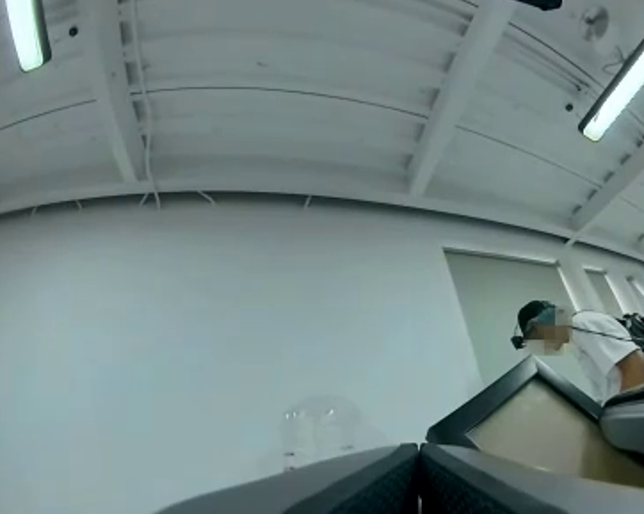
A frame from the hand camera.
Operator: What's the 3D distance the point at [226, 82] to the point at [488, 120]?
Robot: 164 centimetres
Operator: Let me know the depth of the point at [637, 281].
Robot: 200 centimetres
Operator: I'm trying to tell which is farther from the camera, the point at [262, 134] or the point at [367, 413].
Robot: the point at [262, 134]
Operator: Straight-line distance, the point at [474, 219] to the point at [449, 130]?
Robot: 97 centimetres
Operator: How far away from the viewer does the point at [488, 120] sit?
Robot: 153 centimetres
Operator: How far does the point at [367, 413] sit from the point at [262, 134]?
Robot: 177 centimetres
